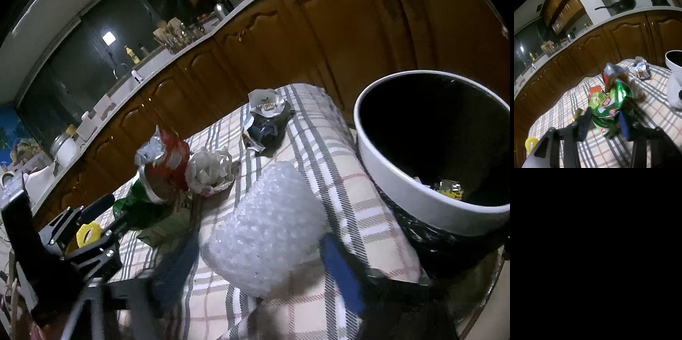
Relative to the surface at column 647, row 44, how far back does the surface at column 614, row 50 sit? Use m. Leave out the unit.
0.28
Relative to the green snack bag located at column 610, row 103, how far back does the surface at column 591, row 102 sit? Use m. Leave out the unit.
0.11
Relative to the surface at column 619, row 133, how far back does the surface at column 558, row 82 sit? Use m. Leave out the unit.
1.14
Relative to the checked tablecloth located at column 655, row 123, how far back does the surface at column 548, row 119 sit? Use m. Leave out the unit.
0.24
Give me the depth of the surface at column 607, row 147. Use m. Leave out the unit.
0.14
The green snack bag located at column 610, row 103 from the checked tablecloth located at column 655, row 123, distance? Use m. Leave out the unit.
0.12
